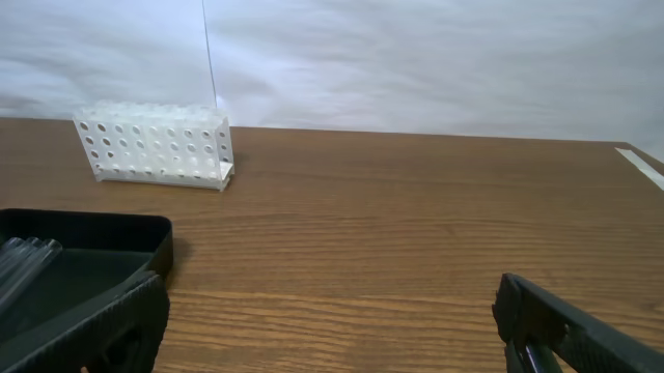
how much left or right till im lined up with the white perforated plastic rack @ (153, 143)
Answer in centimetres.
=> left: 25.5
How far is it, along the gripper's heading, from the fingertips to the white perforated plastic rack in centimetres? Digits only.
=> 31.7
